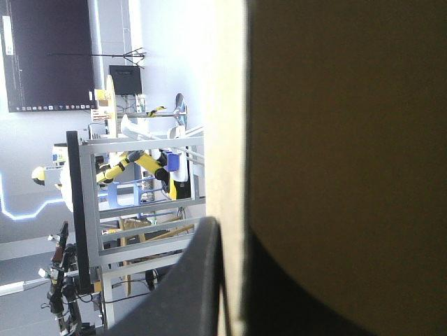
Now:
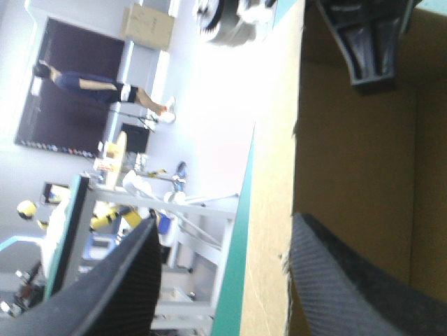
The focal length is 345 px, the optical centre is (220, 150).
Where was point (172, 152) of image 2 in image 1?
[168, 86]
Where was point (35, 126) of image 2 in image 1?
[23, 89]
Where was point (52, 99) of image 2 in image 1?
[30, 57]
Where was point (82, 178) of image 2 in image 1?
[69, 134]
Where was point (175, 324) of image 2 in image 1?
hidden
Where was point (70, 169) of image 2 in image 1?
[72, 125]
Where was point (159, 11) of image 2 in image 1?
out of view
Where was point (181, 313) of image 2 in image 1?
hidden
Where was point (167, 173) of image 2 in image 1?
[166, 109]
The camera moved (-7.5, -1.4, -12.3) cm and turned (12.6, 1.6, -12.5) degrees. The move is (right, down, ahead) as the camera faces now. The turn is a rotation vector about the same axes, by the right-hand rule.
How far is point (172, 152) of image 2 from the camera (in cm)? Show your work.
Same point in image 1: (168, 86)
Lens distortion: small
Corrected for the turn = (168, 86) rotated by (-12.6, -1.6, 12.5) degrees = (166, 151)
Shift in x = 166 - 172 = -6 px, too small to triangulate
Depth by eye ≈ 435.6 cm
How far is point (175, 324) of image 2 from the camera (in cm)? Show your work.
Same point in image 1: hidden, so can't triangulate
Depth by eye ≈ 211.6 cm
